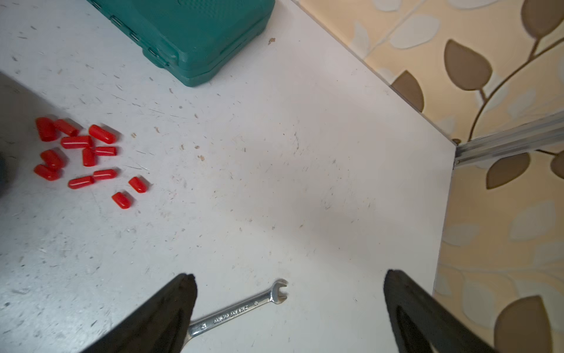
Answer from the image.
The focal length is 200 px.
Q: I want to know how far the point at 233,271 is from the camera. A rough figure will do. Use a full sentence.
A: The distance from the camera to the point at 233,271 comes out to 24 centimeters.
Q: I want to know how far the point at 342,230 is from the camera. A rough figure will do. Use a full sentence.
A: The distance from the camera to the point at 342,230 comes out to 31 centimeters.
Q: I want to know how far the point at 165,241 is from the camera. A rough figure will do. Use a full sentence.
A: The distance from the camera to the point at 165,241 comes out to 23 centimeters.
Q: I want to know how far the point at 328,267 is from the camera. A rough figure will do. Use a full sentence.
A: The distance from the camera to the point at 328,267 comes out to 29 centimeters.
Q: I want to know how far the point at 379,266 is from the camera. A rough figure will do. Use a full sentence.
A: The distance from the camera to the point at 379,266 comes out to 32 centimeters.
Q: I want to know how far the point at 402,254 is from the camera. A rough figure will do. Use a full sentence.
A: The distance from the camera to the point at 402,254 comes out to 34 centimeters.
Q: Guess how far the point at 202,150 is from the lens. A rough figure will do. Use a full sentence.
A: The depth of the point at 202,150 is 26 centimeters.
